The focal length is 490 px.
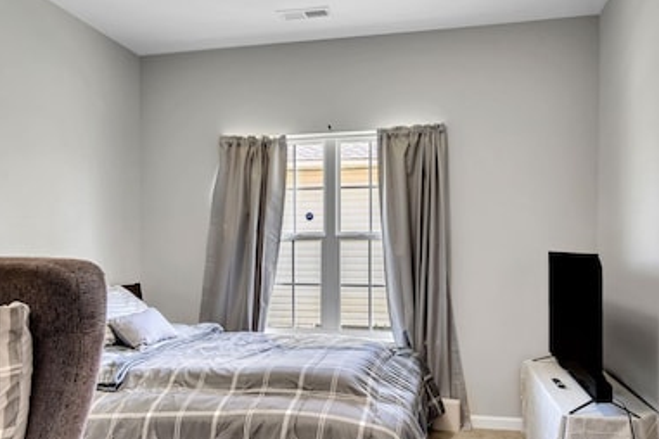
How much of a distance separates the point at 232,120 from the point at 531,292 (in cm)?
257

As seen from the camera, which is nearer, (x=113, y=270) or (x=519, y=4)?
(x=519, y=4)

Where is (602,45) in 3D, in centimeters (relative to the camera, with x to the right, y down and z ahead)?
(178, -112, 312)

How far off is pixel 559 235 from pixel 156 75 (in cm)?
333

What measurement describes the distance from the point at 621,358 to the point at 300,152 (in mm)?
2561

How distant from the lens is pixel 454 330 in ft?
10.9

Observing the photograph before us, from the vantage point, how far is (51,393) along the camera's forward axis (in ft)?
4.02

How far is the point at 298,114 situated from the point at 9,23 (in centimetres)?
181

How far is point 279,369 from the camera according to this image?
2294 mm

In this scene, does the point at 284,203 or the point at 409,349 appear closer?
the point at 409,349

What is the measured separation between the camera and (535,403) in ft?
8.97

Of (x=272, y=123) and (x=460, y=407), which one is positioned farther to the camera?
(x=272, y=123)

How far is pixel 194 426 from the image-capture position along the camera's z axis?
2.03 meters

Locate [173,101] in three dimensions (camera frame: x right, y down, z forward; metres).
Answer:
(-1.24, -0.94, 4.03)

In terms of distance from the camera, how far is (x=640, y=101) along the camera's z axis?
2454 mm

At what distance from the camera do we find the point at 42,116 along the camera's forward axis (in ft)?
10.1

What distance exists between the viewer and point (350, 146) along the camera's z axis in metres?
3.71

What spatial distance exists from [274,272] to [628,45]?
2.68 m

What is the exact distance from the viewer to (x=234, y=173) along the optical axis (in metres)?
3.77

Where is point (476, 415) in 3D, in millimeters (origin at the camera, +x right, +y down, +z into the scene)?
(1031, 1372, 3286)

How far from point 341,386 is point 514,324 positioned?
64.8 inches
